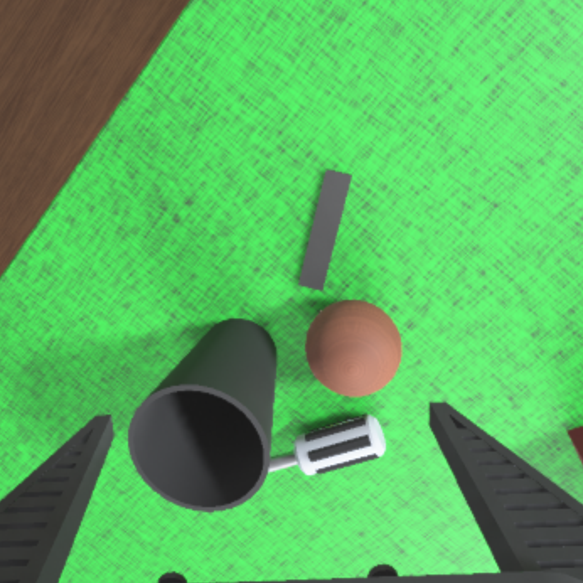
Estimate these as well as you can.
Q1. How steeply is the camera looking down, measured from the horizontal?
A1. Approx. 68 degrees

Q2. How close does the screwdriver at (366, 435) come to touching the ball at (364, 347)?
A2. Approx. 29mm

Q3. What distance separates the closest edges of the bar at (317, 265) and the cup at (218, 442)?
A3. Approx. 39mm

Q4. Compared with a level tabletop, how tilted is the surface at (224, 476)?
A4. Approx. 84 degrees

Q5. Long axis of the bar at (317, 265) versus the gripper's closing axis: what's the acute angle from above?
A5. Approx. 76 degrees

